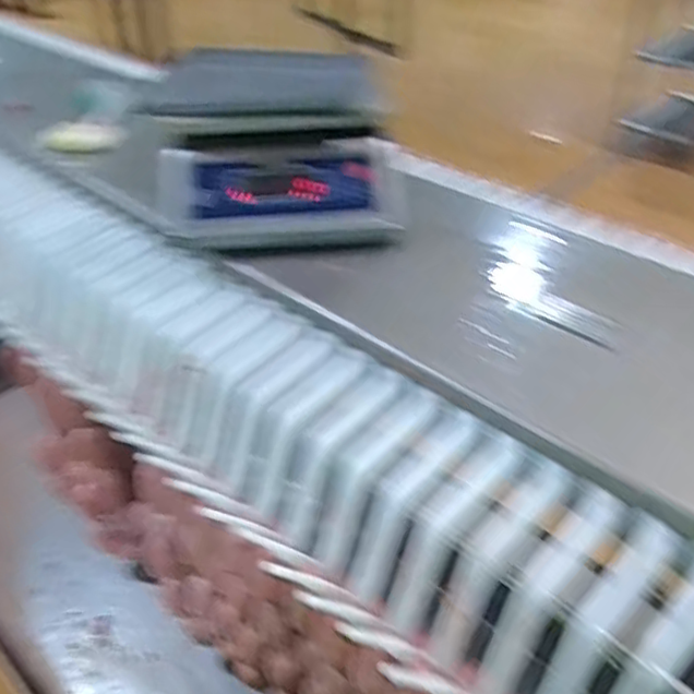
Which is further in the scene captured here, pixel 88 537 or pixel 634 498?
pixel 88 537

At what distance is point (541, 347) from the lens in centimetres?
70.7

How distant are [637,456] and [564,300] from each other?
0.534ft

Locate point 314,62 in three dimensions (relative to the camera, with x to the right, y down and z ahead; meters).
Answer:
(-0.035, -0.306, 0.761)

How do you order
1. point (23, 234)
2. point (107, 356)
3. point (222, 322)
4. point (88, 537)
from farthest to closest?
point (88, 537) > point (23, 234) > point (107, 356) > point (222, 322)

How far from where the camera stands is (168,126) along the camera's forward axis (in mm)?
695

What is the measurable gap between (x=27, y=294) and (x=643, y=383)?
0.67m

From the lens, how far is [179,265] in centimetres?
72.4

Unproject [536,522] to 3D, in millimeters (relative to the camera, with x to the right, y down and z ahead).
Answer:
(126, 116, 468)

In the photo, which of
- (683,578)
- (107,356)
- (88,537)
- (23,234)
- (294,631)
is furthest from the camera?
(88,537)

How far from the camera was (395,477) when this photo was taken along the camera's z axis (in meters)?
0.51

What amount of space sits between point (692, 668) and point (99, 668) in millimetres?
663

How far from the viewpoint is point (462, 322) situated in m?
0.73

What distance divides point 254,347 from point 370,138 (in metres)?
0.26

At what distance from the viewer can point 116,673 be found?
808 mm

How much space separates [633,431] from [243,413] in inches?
14.00

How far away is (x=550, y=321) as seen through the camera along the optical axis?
0.69 meters

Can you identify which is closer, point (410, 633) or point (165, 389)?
point (410, 633)

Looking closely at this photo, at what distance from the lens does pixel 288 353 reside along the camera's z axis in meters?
0.61

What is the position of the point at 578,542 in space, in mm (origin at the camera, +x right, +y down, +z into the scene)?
(148, 125, 452)

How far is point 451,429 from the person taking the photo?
535 millimetres

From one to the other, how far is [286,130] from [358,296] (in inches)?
6.96

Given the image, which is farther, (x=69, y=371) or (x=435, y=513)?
(x=69, y=371)
